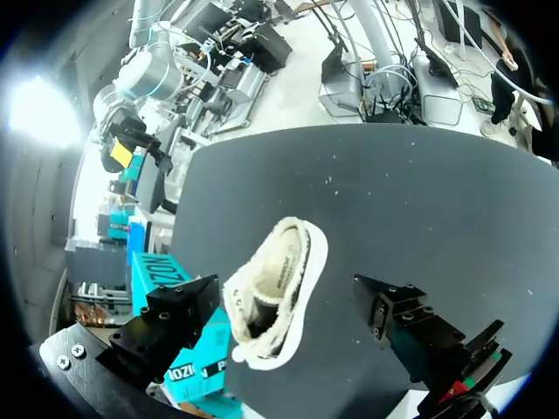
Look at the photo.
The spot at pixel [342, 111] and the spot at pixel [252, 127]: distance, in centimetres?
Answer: 99.9 centimetres
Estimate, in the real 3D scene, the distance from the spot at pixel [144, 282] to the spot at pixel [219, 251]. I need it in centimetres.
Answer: 21.7 centimetres
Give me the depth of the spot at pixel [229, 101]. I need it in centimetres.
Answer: 185.2 centimetres
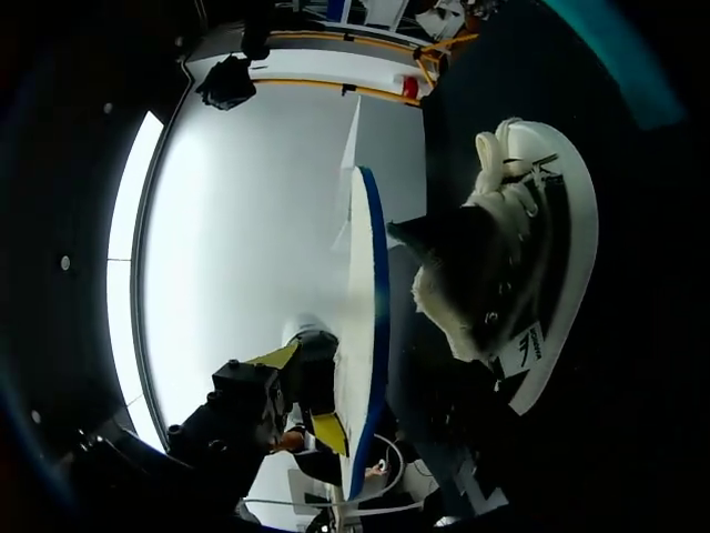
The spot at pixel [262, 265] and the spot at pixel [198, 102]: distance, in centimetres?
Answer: 176.7 centimetres
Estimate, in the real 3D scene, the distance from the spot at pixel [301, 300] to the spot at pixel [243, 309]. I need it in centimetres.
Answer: 43.6 centimetres
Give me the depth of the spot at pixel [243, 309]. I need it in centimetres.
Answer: 152.5 centimetres
